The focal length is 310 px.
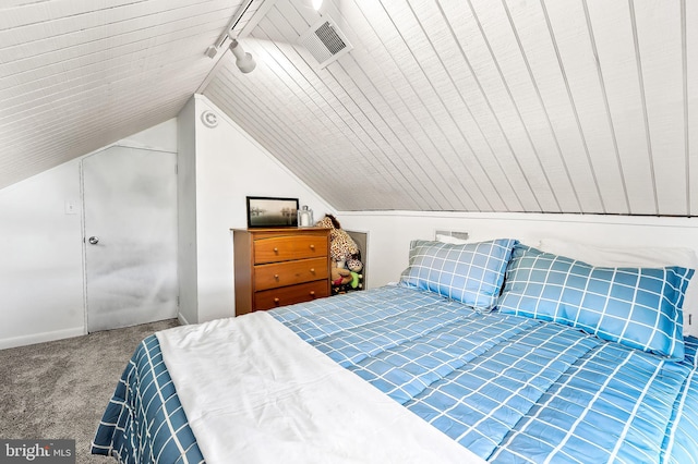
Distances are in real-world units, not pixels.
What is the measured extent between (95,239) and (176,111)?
1.44 m

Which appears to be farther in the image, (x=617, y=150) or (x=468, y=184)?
(x=468, y=184)

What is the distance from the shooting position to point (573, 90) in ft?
4.39

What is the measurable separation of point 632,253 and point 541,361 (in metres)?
0.96

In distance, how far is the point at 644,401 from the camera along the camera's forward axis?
0.90m

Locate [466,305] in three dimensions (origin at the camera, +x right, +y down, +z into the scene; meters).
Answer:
(0.67, 0.42, 1.76)

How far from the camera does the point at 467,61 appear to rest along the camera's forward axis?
56.3 inches

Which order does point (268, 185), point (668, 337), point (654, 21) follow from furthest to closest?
1. point (268, 185)
2. point (668, 337)
3. point (654, 21)

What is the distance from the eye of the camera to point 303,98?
88.2 inches

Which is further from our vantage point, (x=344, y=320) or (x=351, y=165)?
(x=351, y=165)

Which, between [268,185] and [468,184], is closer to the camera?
[468,184]

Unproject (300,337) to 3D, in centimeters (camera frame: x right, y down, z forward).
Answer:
(-21, 45, 131)

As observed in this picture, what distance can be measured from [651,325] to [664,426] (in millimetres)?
605

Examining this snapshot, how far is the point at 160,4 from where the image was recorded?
3.64 feet

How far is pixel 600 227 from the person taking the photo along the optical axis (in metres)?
1.81

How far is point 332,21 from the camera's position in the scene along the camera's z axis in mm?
1563

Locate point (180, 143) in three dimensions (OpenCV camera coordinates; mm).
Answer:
(-1742, -919, 3170)

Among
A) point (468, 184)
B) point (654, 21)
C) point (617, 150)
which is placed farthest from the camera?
point (468, 184)

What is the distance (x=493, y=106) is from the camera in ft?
5.16

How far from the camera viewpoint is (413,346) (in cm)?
123

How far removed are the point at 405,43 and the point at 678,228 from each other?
166cm

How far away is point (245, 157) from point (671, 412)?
317cm

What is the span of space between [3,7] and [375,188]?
236cm
